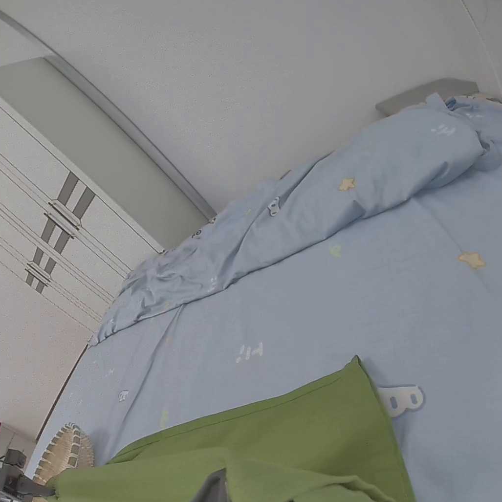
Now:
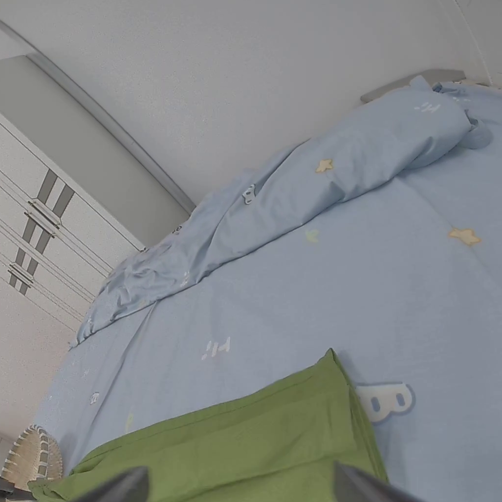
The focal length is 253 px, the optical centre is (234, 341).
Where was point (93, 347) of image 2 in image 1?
[116, 347]
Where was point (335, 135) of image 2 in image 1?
[356, 153]
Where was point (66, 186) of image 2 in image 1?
[87, 189]
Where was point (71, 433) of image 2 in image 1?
[101, 429]
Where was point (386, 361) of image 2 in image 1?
[402, 367]
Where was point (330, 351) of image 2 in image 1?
[355, 357]
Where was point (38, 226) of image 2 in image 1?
[57, 227]
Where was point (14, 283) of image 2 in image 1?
[31, 282]
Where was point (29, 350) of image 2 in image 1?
[43, 347]
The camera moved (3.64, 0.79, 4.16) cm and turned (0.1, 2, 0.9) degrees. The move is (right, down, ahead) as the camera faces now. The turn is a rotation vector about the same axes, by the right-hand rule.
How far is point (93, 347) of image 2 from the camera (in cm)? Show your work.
In image 1: (116, 347)
Lens distortion: too large to triangulate
Depth by eye ≈ 86.1 cm
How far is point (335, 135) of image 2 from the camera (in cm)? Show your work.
In image 1: (356, 153)
Lens distortion: too large to triangulate
Depth by eye ≈ 39.3 cm
